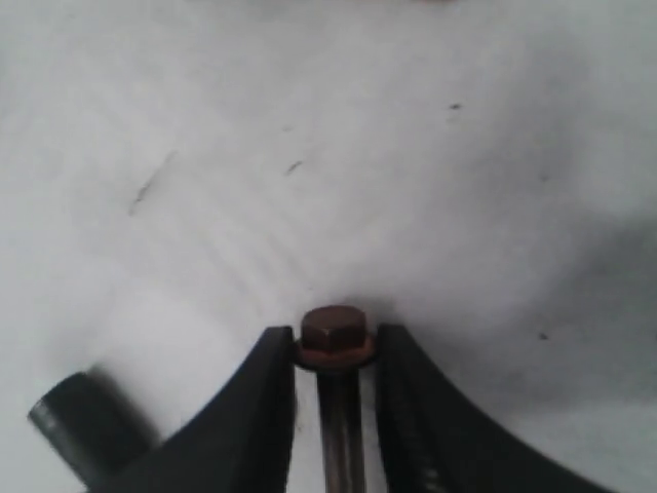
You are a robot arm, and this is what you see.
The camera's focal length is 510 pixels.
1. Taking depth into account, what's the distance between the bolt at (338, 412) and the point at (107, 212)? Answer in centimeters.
approx 8.7 centimeters
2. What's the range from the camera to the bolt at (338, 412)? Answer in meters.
The depth is 0.110 meters.
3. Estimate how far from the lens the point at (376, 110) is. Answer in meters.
That's 0.119 meters.
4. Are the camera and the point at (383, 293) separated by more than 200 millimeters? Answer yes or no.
No.
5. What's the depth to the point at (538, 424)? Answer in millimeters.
The point at (538, 424) sits about 121 millimeters away.
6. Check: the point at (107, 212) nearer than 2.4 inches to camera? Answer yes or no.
No.
